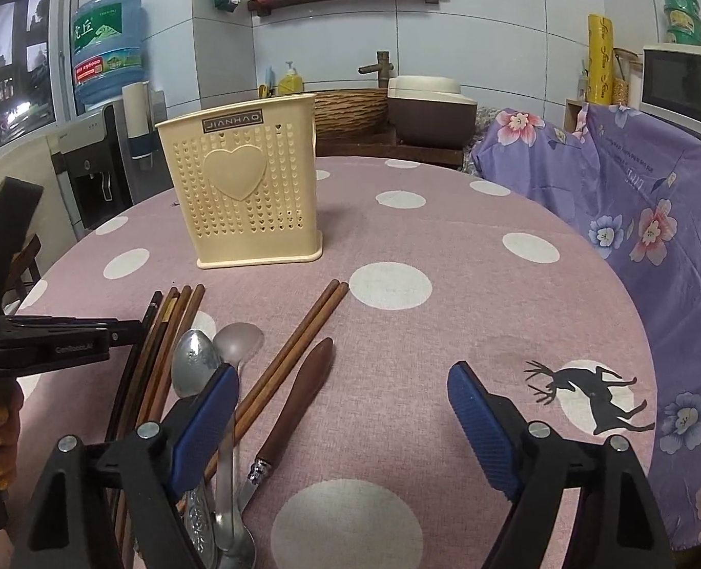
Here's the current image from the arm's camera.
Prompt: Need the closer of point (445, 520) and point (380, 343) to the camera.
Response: Point (445, 520) is closer.

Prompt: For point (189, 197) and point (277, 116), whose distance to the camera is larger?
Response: Point (189, 197) is further away.

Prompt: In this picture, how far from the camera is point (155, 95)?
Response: Roughly 76.0cm from the viewpoint.

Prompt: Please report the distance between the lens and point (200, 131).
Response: 21.8cm, roughly.

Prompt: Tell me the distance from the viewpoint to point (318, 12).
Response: Estimated at 87.2cm.

